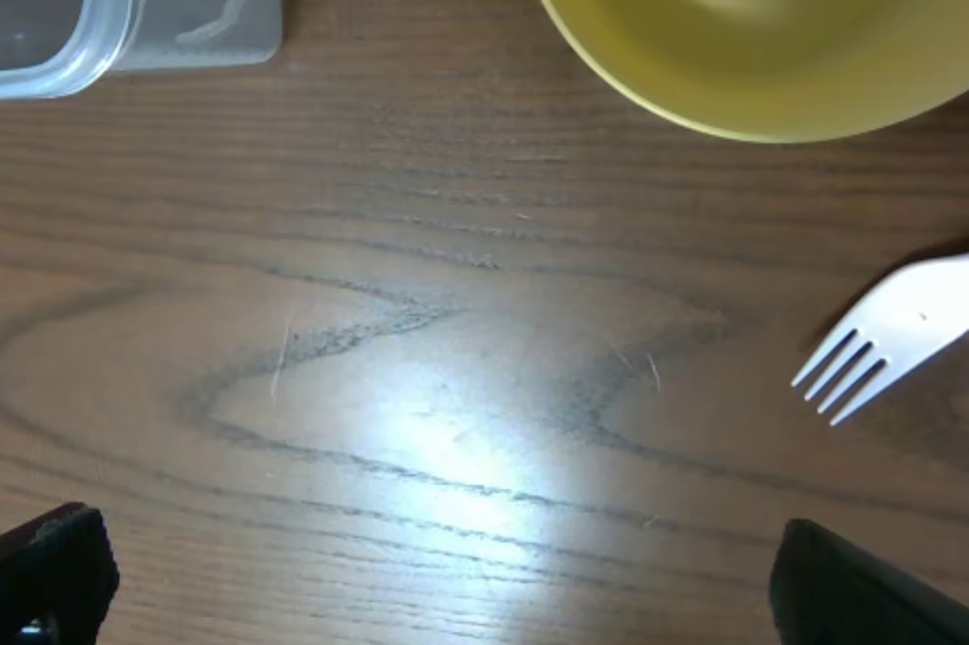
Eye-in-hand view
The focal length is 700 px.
Question: To nudge the white fork near (950, 308) with the gripper, which way should the gripper head, right or left, from the camera's view?
Answer: right

Question: Which side edge of the frame is the white fork near (950, 308) farthest from: left or right?
Answer: left

